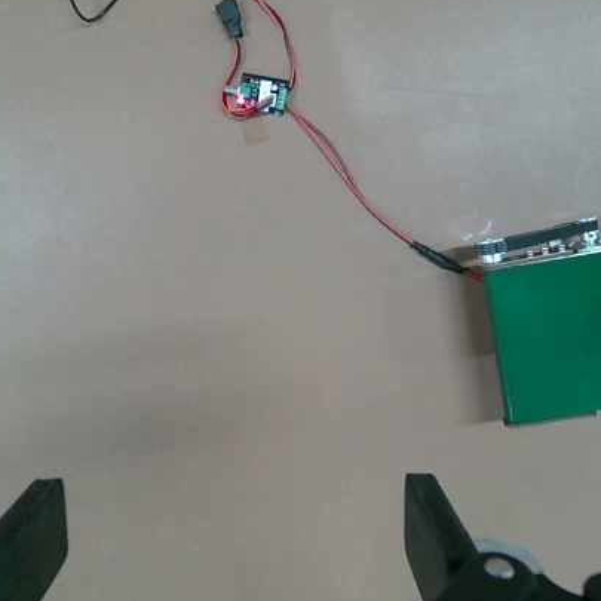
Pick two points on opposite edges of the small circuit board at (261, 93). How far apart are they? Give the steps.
Physical size ≈ 4.8 cm
Endpoints: (239, 89), (286, 99)
Size in the image = √((286 − 239)² + (99 − 89)²) = 48 px
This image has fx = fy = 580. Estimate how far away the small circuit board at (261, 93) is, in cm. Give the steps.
Distance = focal length × physical size ÷ size in the image = 580 × 4.8 ÷ 48 = 58.0 cm
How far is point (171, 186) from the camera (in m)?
0.61
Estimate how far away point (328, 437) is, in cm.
62.5
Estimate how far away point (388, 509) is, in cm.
63.0
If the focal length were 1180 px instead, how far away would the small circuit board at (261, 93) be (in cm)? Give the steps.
Distance = focal length × physical size ÷ size in the image = 1180 × 4.8 ÷ 48 = 118.0 cm
